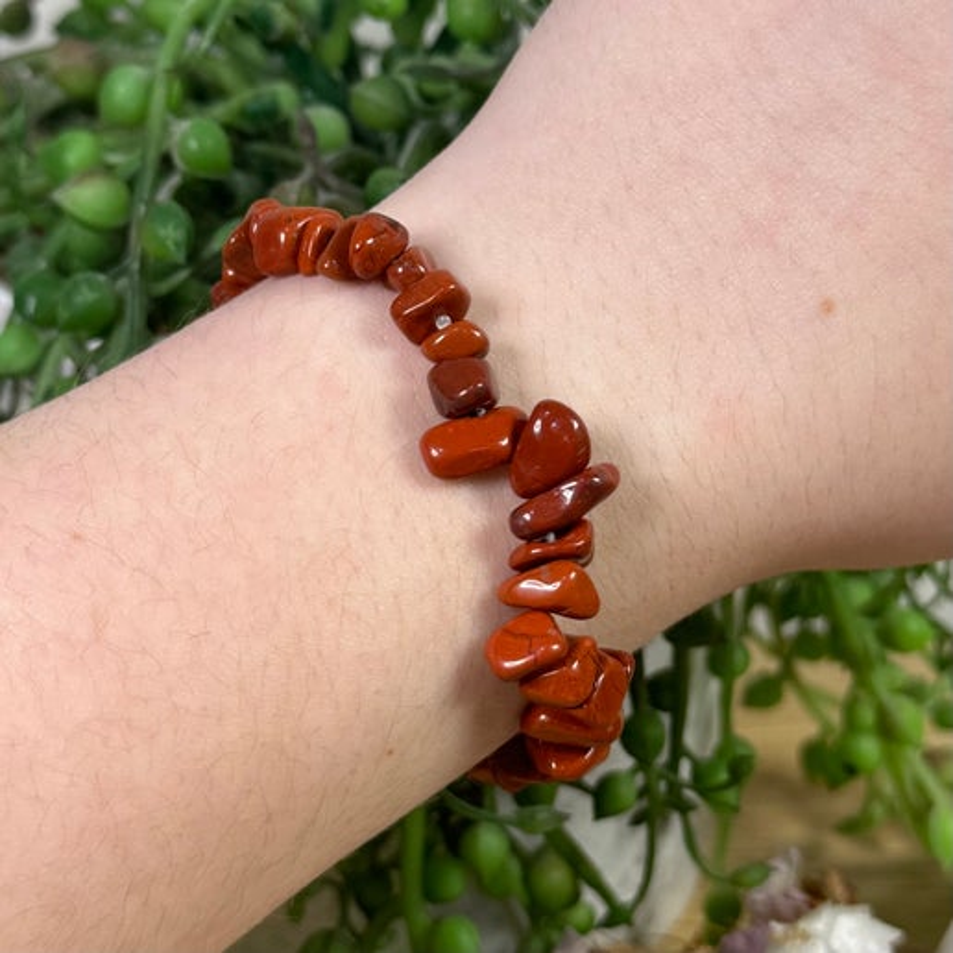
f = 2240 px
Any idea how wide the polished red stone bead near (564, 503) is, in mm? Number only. 4
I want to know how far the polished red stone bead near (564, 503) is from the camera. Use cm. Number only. 22.9
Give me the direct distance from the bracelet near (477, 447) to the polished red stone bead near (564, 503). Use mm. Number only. 11
